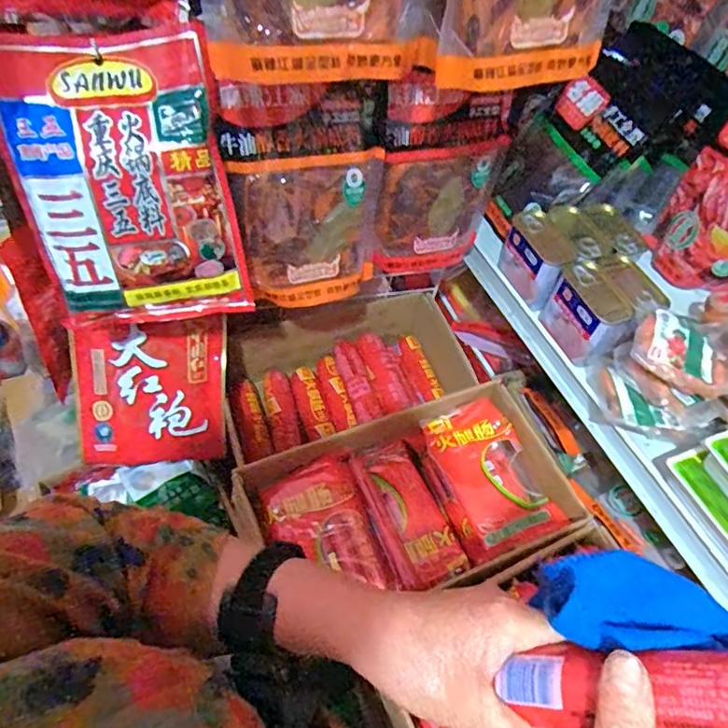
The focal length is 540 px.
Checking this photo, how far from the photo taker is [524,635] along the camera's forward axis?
0.913 ft

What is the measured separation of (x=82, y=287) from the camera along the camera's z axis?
498mm

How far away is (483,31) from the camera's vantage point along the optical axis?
43.1 cm

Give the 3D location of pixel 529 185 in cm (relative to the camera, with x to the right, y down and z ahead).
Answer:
(23.1, -24.9, 74.5)

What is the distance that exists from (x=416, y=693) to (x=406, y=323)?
0.63m

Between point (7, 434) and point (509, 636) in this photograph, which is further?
point (7, 434)

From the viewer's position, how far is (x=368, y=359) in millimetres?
792

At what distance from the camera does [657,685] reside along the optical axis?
22.7 cm

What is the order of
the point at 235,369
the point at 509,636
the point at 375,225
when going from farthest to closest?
the point at 235,369, the point at 375,225, the point at 509,636

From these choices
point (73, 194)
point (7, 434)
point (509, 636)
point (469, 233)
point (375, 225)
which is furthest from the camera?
point (7, 434)

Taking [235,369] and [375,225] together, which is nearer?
[375,225]

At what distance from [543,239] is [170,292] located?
0.45m

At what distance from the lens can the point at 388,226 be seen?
0.64 m

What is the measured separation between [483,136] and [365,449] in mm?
382

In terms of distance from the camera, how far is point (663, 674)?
0.752 ft

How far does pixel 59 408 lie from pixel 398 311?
2.032ft

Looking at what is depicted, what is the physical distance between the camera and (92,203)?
0.46 metres

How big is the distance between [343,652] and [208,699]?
73mm

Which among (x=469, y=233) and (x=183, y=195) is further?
(x=469, y=233)

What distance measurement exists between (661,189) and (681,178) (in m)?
0.03

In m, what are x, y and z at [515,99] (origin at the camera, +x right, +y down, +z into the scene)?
(0.164, -0.285, 0.577)

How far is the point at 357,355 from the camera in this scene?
79.1cm

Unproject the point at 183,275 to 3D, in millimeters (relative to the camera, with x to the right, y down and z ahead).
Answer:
(-172, -84, 508)
